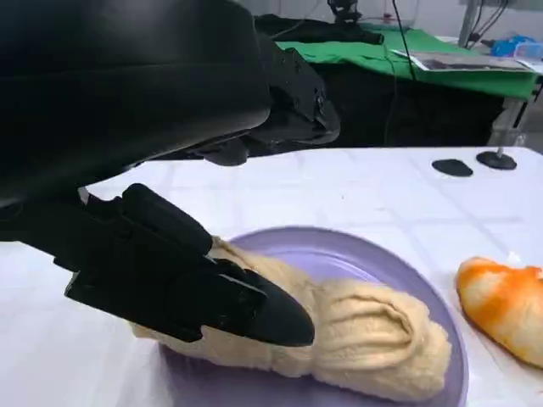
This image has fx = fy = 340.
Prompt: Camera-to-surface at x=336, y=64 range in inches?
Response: approx. 28.7in

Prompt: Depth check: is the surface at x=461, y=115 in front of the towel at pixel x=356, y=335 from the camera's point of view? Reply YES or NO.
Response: NO

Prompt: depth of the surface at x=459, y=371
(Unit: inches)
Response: approx. 7.8in

